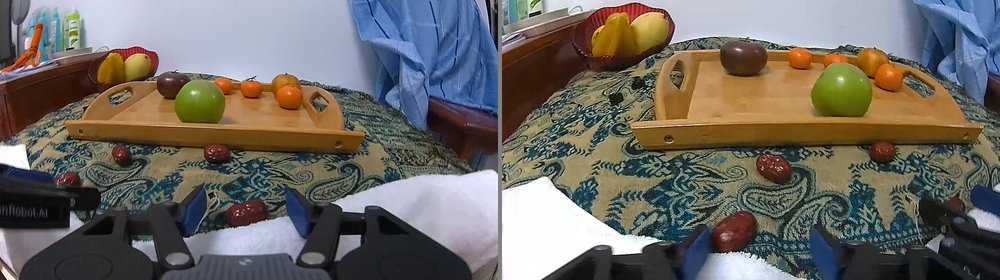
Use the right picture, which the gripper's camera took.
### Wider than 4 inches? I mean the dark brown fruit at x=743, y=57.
No.

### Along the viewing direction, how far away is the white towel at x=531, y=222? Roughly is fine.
~6 inches.

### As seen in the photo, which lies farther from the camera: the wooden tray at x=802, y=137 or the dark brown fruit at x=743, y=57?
The dark brown fruit.

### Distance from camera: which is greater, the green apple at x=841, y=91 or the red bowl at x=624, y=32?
The red bowl.

